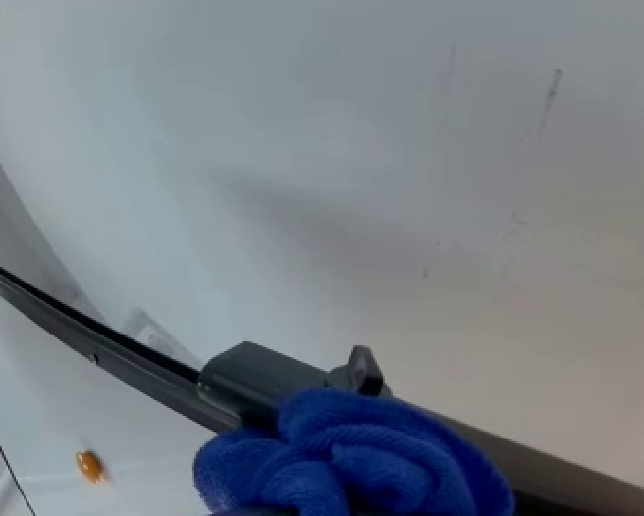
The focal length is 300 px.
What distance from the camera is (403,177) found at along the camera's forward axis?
39.2cm

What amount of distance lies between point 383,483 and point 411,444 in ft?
0.054

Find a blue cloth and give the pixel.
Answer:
(352, 450)

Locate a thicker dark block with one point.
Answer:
(266, 375)

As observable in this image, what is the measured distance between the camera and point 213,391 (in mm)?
104

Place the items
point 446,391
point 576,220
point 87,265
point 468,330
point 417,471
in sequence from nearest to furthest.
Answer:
point 417,471 → point 576,220 → point 468,330 → point 446,391 → point 87,265

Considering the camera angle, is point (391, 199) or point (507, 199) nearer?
point (507, 199)

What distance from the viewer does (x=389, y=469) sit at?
78mm

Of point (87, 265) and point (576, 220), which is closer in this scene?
point (576, 220)

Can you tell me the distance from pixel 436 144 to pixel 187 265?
0.633 metres

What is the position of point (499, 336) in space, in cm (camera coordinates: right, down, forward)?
(29.0, 11.3, 43.0)

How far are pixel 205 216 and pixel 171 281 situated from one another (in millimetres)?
333

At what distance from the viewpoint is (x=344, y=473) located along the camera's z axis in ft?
0.265

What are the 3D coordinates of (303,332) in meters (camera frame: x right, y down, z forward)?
(-0.043, 0.168, 0.662)

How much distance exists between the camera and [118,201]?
2.366ft

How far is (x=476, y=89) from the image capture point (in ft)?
0.969

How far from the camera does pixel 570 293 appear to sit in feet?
1.127

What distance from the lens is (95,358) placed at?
137mm

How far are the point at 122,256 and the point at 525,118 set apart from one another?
1.045 metres
